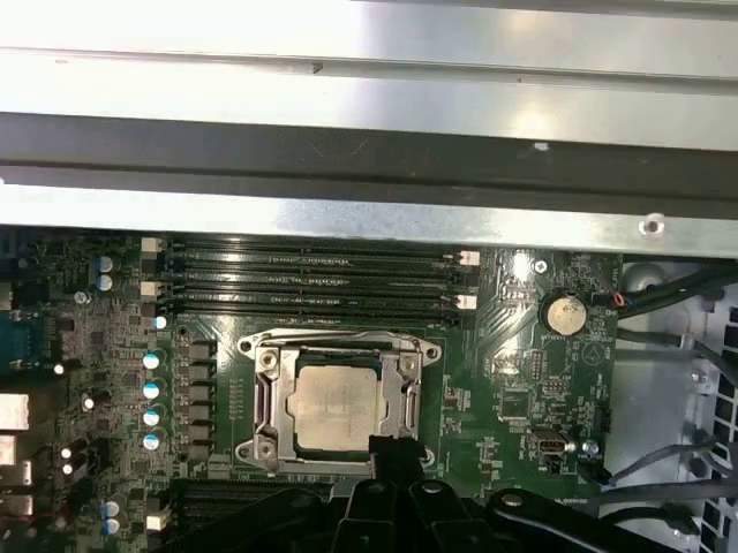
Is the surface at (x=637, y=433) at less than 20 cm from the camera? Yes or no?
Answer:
No.
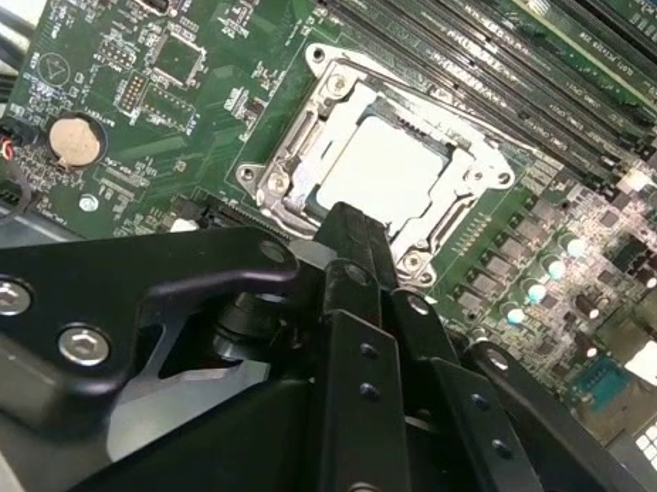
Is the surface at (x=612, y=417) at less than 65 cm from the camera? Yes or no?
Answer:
Yes.
